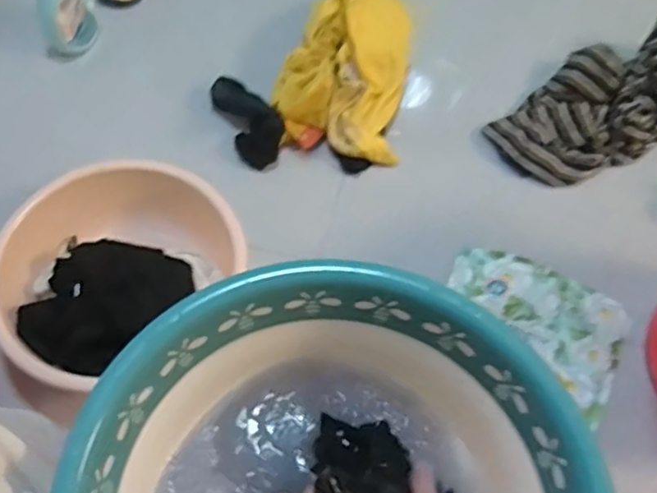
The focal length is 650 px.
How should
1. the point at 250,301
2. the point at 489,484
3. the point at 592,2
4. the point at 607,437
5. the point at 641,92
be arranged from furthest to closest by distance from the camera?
the point at 592,2, the point at 641,92, the point at 607,437, the point at 489,484, the point at 250,301

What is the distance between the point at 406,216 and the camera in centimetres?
103.0

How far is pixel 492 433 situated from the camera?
64.7 cm

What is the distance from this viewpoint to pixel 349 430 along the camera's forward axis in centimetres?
53.6

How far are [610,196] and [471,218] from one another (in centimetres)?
20.9

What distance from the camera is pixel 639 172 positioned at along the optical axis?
41.15 inches

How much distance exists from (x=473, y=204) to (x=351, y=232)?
7.71 inches

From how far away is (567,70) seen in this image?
1128 mm

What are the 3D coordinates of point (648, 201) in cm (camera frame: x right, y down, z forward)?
(48.2, -6.6, 101.5)

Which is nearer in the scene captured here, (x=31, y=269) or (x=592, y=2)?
(x=31, y=269)

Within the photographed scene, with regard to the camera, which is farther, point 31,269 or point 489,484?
point 31,269

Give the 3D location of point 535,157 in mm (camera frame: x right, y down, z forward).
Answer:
(318, -135, 1030)

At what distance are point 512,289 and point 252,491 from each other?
0.514m

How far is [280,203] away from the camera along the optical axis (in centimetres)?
103.6

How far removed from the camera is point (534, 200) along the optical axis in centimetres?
102.2

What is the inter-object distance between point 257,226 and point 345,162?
6.79 inches

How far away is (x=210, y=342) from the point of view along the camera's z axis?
522 mm

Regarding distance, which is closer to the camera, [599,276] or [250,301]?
[250,301]

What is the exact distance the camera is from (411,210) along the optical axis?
1.032 metres

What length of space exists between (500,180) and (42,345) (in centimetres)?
70.7

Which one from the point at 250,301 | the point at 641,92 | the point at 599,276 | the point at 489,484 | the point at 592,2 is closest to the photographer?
the point at 250,301

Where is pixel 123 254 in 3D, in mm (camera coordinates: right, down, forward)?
(-264, 11, 828)

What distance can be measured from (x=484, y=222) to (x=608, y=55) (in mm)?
357
